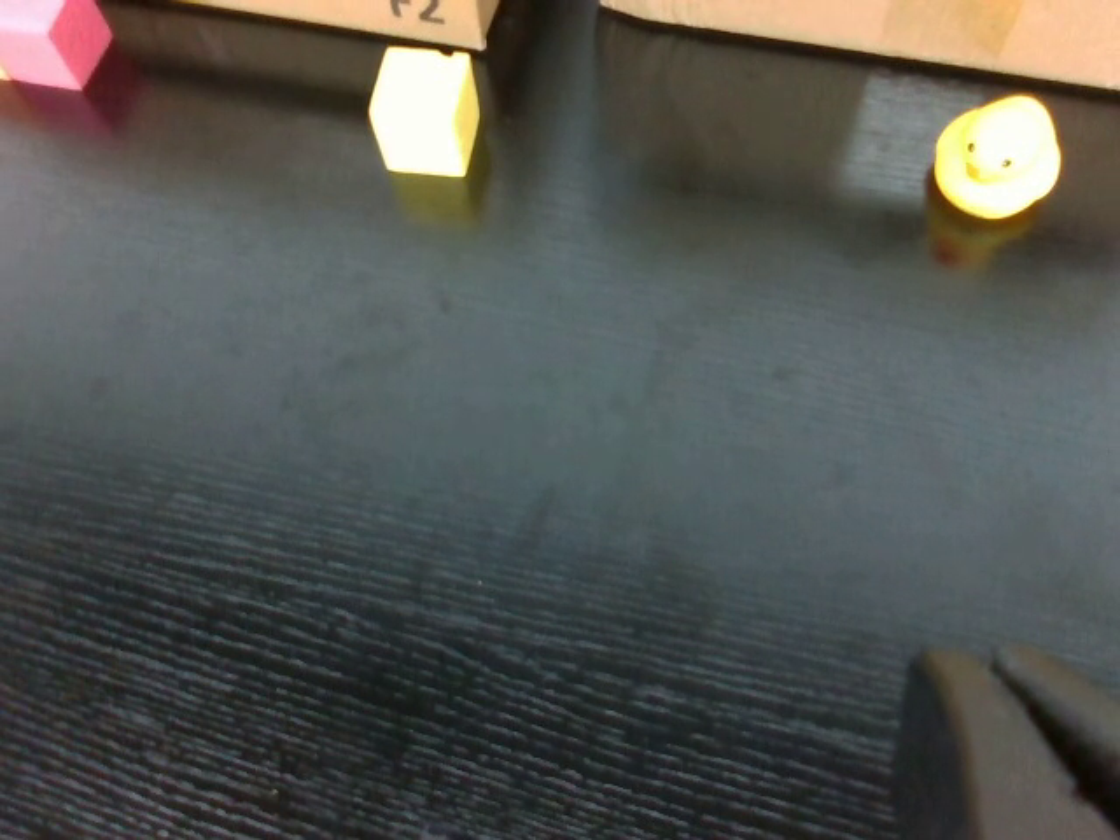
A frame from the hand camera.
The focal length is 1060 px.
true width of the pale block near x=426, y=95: 4.7 cm
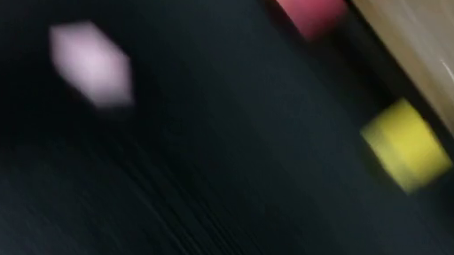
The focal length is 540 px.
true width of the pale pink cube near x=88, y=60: 5.4 cm
